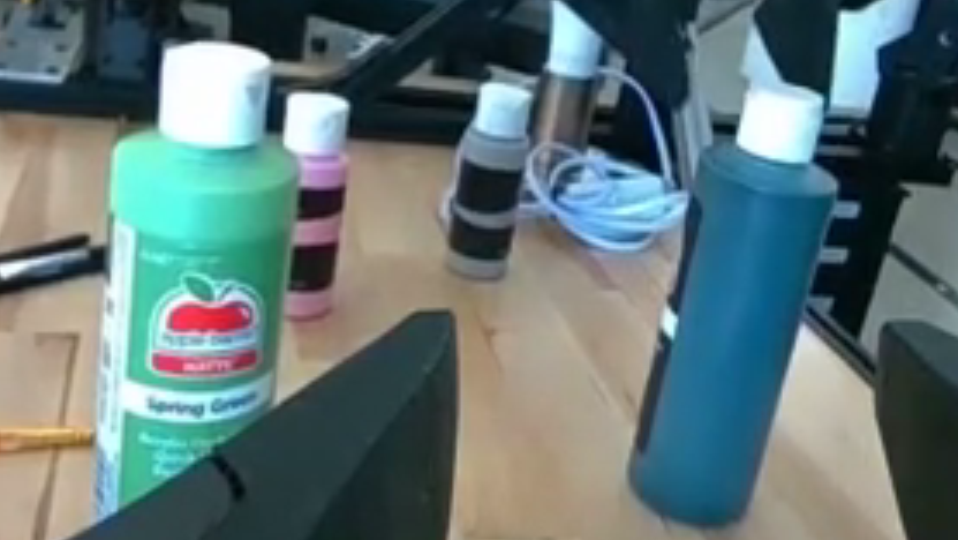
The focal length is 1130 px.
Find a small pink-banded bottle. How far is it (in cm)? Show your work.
Location: (319, 115)
Edges: (316, 95), (316, 316)
Size in the image = 316 − 95 = 221 px
Actual size ≈ 10.3 cm
Distance from the camera = focal length × actual size / size in the image = 1130 × 10.3 / 221 = 52.7 cm
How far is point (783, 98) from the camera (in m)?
0.373
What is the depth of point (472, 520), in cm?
39.4
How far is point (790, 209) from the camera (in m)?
0.370
